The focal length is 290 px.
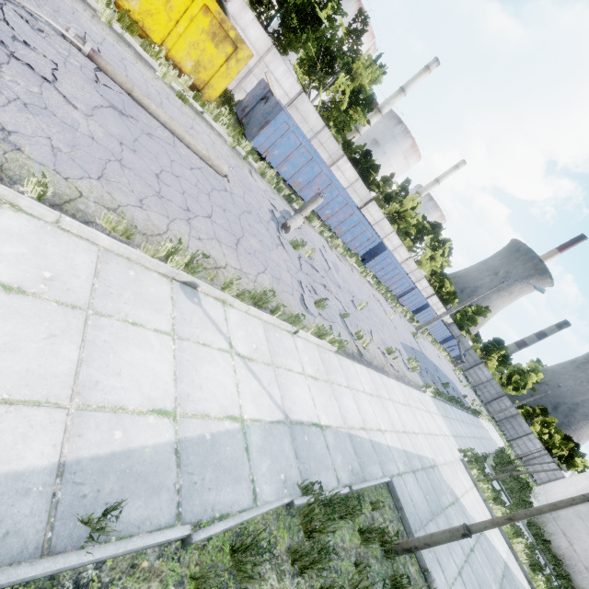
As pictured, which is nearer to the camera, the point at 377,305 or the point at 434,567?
the point at 434,567

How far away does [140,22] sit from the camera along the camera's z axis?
31.6 feet

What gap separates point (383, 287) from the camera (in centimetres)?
2400

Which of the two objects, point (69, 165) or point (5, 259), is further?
point (69, 165)

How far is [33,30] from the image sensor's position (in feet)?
16.8

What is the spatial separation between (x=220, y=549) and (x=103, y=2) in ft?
43.5

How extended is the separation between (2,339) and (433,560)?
25.9 ft

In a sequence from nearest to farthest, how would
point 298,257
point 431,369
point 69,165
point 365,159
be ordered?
point 69,165 → point 298,257 → point 431,369 → point 365,159

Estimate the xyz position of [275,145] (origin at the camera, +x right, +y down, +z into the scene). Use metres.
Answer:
(-0.91, -7.13, 14.13)

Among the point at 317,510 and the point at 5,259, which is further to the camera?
the point at 317,510

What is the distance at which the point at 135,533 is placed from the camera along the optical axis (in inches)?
91.2

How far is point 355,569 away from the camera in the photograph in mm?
4008

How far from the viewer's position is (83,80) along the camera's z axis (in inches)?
217

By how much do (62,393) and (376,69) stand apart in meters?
27.9

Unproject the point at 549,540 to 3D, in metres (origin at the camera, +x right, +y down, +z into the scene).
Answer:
(14.85, 14.32, 17.12)

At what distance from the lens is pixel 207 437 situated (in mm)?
3322

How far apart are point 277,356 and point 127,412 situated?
9.84 ft

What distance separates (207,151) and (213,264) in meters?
4.25

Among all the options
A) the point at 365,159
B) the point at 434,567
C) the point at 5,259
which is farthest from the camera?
the point at 365,159

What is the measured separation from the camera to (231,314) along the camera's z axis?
5074 mm

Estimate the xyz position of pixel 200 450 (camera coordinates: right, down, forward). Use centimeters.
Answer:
(-101, 167, 316)

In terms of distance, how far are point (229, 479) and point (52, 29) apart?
27.9 feet

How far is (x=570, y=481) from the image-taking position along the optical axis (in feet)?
85.4
